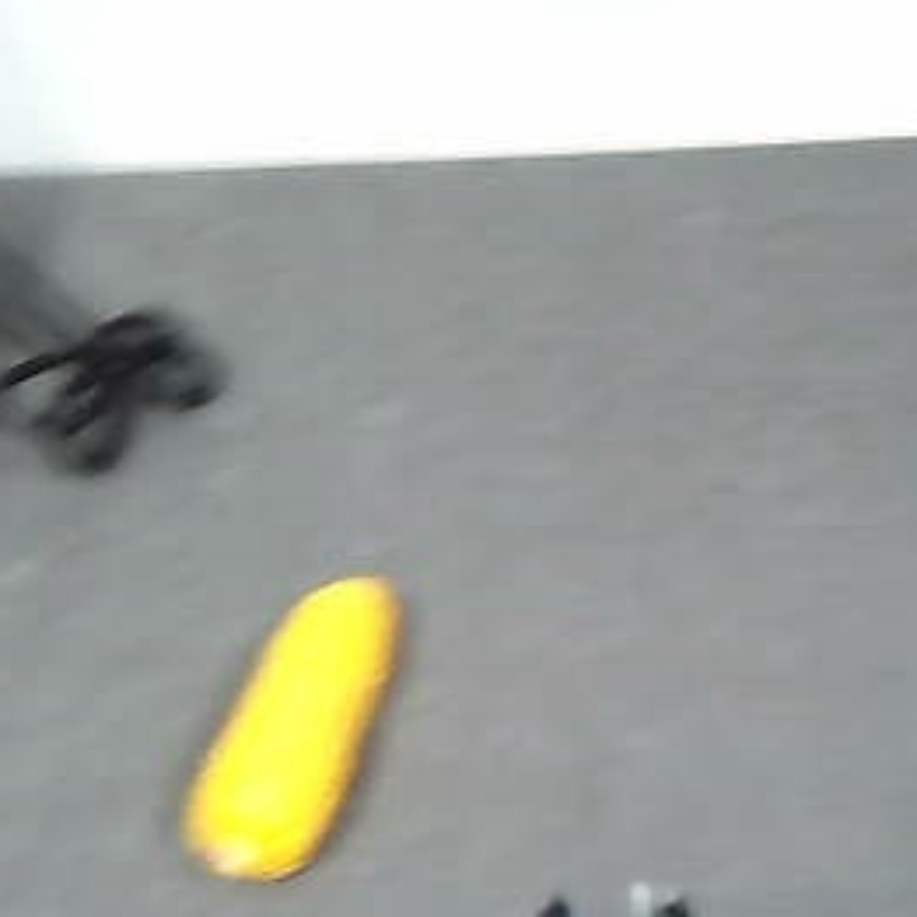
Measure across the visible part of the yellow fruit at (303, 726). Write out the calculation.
True size: about 4.6 cm
Endpoints: (244, 697), (360, 755)
Size in pixels = sqrt((360 - 244)^2 + (755 - 697)^2) = 130 px
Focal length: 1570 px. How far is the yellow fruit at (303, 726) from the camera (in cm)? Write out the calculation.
Depth = focal length * true size / size in pixels = 1570 * 4.6 / 130 = 55.6 cm
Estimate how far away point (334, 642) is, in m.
0.58
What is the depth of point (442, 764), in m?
0.59
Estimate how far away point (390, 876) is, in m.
0.55
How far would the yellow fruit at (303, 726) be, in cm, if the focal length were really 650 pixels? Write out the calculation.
Depth = focal length * true size / size in pixels = 650 * 4.6 / 130 = 23.0 cm
